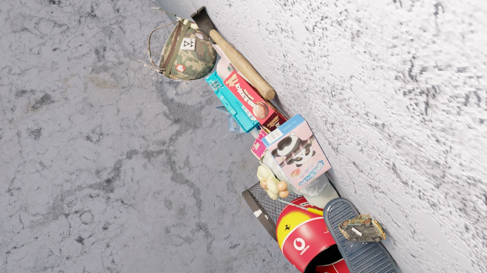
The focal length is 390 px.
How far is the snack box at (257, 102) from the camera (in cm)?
84.6
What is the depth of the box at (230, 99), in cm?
119.0
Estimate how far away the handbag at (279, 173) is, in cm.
93.3
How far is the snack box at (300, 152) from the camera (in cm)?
76.4
